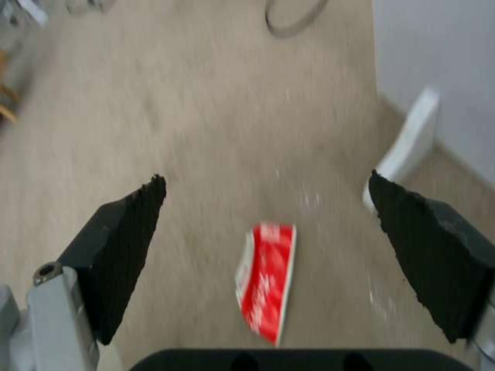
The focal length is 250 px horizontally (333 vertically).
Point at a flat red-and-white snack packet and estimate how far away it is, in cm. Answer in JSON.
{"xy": [268, 279], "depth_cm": 45.7}
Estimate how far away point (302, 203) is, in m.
0.494
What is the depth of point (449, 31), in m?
0.284
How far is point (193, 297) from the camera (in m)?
0.540
